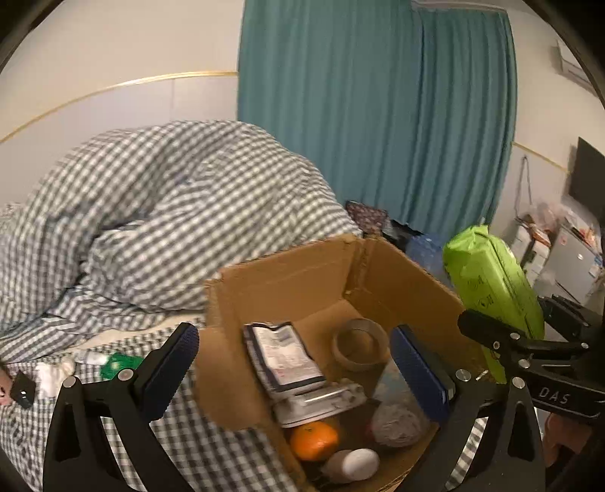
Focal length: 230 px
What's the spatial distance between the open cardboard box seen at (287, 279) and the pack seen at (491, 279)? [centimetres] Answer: It's about 25.9 centimetres.
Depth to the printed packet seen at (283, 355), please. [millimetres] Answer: I'd estimate 284 millimetres.
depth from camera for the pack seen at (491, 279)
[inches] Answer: Depth: 4.2 inches.
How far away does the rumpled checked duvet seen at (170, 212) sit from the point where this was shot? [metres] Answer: That's 0.322 metres.
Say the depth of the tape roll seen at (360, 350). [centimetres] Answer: 34.3 centimetres.
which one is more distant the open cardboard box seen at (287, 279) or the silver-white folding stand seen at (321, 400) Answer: The open cardboard box is the more distant one.
